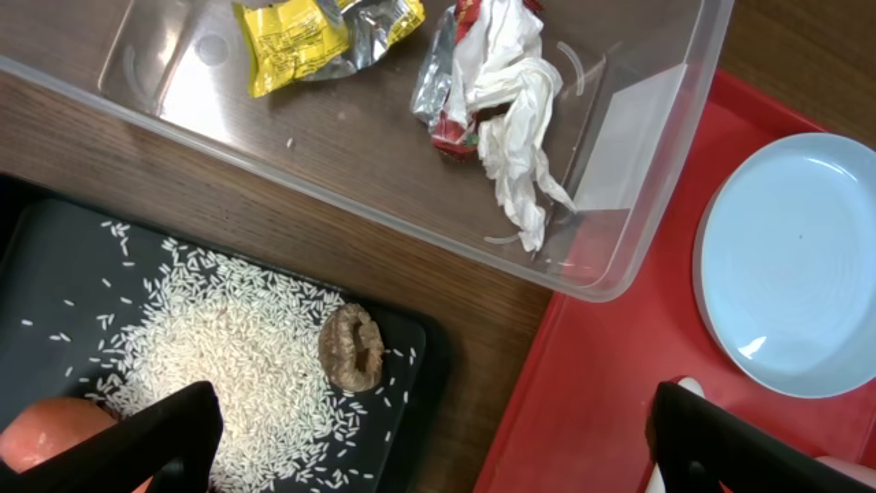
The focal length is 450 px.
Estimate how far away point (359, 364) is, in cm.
25.5
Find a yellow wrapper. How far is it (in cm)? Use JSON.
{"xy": [296, 39], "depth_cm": 25.1}
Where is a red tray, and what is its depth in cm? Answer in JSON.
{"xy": [622, 344], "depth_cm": 30.8}
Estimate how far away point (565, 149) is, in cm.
30.3
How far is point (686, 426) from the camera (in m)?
0.082
